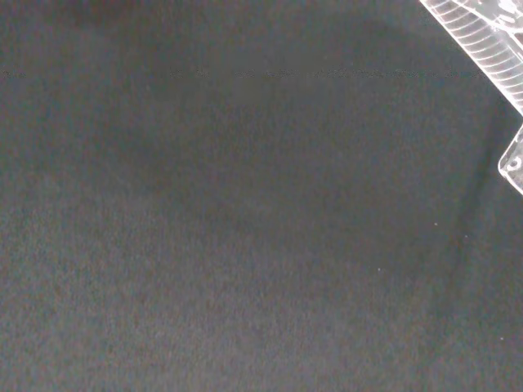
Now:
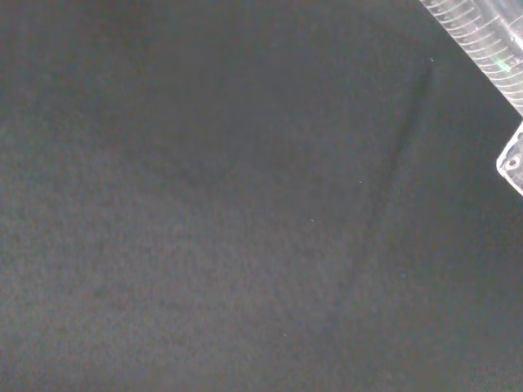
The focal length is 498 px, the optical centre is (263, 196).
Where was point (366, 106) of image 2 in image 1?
[433, 138]
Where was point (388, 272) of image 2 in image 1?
[483, 336]
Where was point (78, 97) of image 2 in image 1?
[122, 144]
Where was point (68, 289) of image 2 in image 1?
[110, 347]
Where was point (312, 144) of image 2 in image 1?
[373, 183]
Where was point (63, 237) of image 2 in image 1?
[106, 289]
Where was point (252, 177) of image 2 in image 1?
[306, 222]
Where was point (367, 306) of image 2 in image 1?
[459, 379]
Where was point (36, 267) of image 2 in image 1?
[78, 322]
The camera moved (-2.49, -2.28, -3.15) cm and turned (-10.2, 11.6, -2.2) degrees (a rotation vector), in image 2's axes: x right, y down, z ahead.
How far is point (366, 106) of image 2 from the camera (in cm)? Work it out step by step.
Match in image 1: (433, 138)
Lens distortion: small
Corrected for the turn = (433, 138) rotated by (10.2, -11.6, 2.2) degrees = (334, 55)
Parallax in y = 55 - 106 = -51 px
Pixels from centre = 55 - 196 = -141 px
Depth = (focal length × move down - pixels from centre × move ahead) / parallax = (498 × (-2.28) - (-141) × (-3.15)) / (-51) = (-1135.44 - 444.15) / (-51) = -1579.59 / (-51) = 31.0 cm
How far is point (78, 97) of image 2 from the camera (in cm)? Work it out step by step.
Match in image 1: (122, 144)
Lens distortion: small
Corrected for the turn = (122, 144) rotated by (10.2, -11.6, 2.2) degrees = (1, 35)
Parallax in x = 1 - 78 = -77 px
Pixels from centre = 1 - 263 = -262 px
Depth = (focal length × move right - pixels from centre × move ahead) / parallax = (498 × (-2.49) - (-262) × (-3.15)) / (-77) = (-1240.02 - 825.3) / (-77) = -2065.32 / (-77) = 26.8 cm
